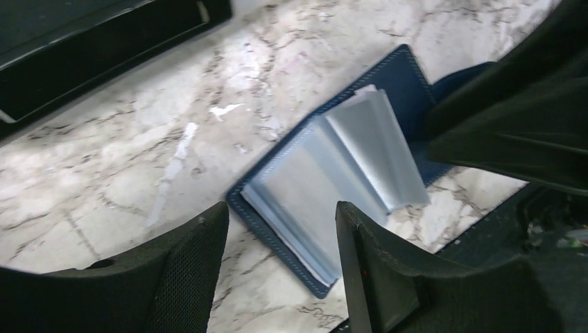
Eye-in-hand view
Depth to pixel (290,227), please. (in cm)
Around 20.3 cm.

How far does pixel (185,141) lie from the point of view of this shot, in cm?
That's 17.2 cm.

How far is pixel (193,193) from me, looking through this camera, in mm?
I'd estimate 175 mm.

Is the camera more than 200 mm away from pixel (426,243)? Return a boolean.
True

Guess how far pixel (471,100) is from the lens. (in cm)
18.7 cm, roughly.

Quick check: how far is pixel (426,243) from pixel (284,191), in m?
Roughly 0.148 m in a straight line.

